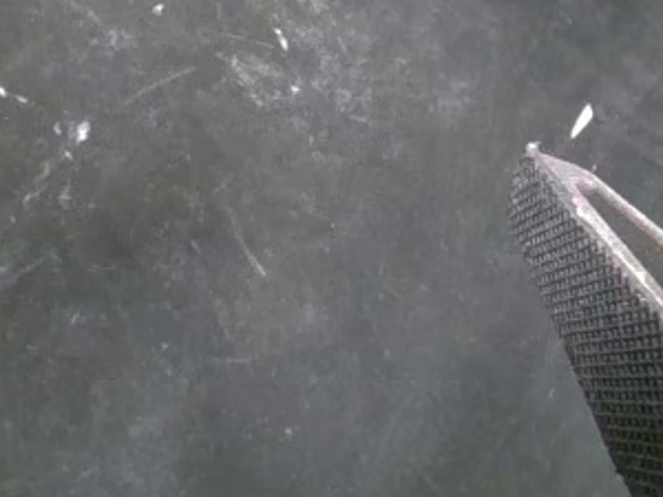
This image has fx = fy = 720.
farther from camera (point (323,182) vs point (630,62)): Point (630,62)
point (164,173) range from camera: 27.3 cm
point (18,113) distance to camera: 25.7 cm
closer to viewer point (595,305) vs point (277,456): Point (595,305)
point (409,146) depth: 32.1 cm
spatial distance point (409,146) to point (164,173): 11.0 cm
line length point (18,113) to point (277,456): 16.0 cm
